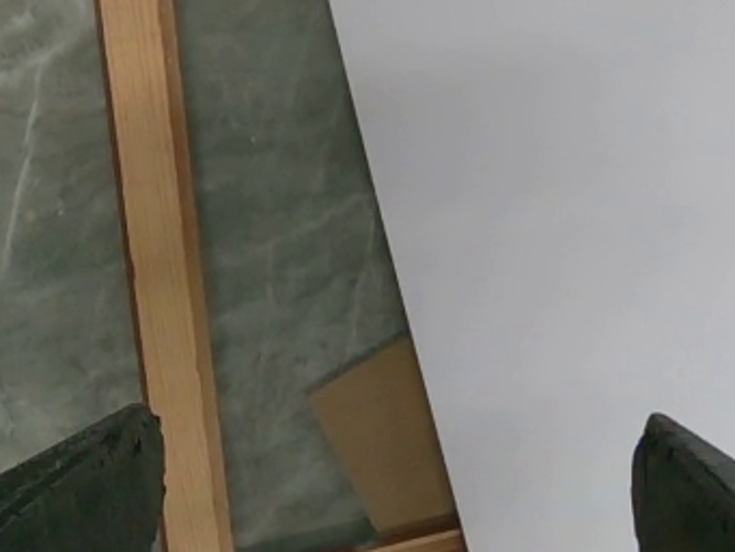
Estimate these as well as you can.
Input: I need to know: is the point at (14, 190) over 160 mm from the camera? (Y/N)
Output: Y
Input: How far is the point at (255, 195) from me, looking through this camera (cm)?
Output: 28.4 cm
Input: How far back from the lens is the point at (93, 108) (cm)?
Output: 26.5 cm
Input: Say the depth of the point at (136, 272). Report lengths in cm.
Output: 25.2 cm
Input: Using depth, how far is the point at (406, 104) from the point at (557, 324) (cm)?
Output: 9.4 cm
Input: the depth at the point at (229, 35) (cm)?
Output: 27.5 cm
